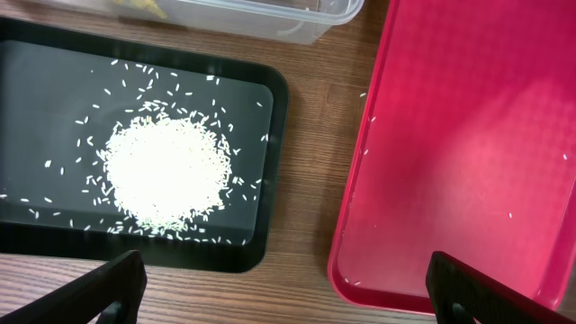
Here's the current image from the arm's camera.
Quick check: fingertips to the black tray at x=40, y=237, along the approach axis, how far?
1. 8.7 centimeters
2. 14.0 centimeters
2
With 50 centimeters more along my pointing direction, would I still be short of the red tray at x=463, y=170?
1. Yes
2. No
2
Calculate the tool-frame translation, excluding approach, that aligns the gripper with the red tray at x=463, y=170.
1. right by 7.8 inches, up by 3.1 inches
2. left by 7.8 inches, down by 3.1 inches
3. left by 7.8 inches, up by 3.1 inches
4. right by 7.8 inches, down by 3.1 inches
4
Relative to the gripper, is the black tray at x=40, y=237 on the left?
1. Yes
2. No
1
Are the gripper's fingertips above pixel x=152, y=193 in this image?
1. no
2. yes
1
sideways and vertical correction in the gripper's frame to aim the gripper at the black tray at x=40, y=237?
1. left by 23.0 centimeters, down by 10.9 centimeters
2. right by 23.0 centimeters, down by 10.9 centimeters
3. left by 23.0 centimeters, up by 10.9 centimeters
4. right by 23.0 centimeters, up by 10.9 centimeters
1
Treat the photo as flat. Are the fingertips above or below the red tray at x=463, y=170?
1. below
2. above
1
